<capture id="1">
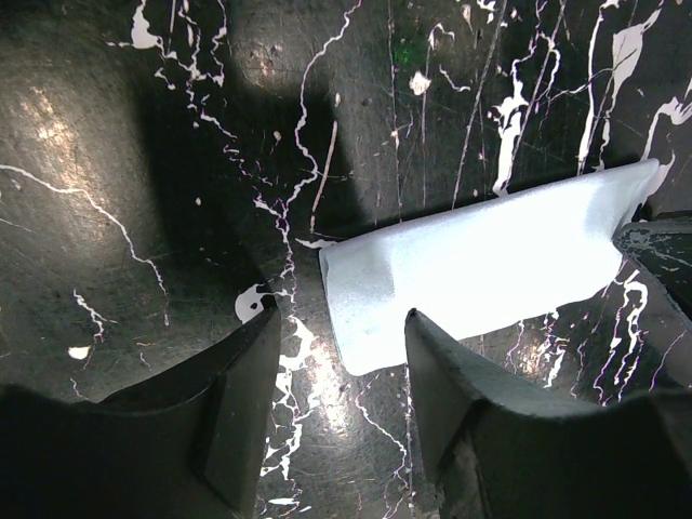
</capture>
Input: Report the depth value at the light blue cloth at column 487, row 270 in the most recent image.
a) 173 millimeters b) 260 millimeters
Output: a
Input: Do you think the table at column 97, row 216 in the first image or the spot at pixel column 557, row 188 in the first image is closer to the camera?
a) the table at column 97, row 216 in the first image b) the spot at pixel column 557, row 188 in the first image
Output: a
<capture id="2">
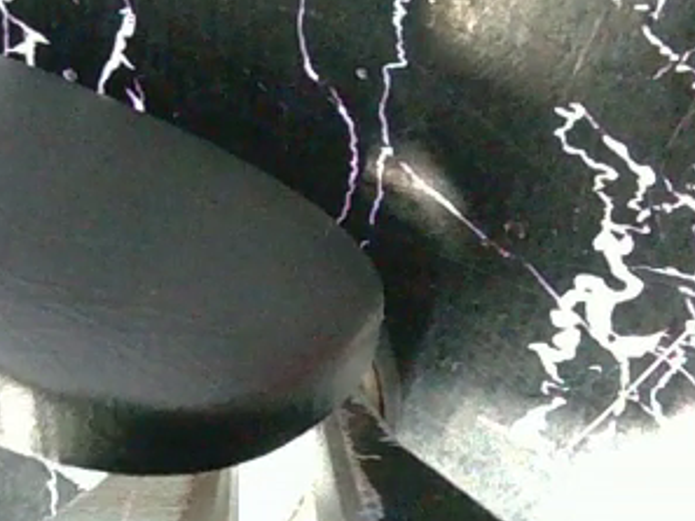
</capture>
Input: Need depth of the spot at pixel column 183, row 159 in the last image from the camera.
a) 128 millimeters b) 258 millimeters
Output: a
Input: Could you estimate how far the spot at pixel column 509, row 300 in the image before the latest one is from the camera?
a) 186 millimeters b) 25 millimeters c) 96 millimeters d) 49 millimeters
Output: a
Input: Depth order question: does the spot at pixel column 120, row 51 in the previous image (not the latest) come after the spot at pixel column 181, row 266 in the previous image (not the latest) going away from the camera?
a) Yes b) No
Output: b
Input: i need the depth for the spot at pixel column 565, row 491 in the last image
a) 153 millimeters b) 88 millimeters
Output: a
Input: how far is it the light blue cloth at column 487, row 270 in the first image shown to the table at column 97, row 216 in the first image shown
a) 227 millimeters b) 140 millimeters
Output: b
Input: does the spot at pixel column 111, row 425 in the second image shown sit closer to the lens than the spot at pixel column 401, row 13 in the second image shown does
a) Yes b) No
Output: a
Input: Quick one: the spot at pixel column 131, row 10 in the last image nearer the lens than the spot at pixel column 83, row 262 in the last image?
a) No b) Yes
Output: a
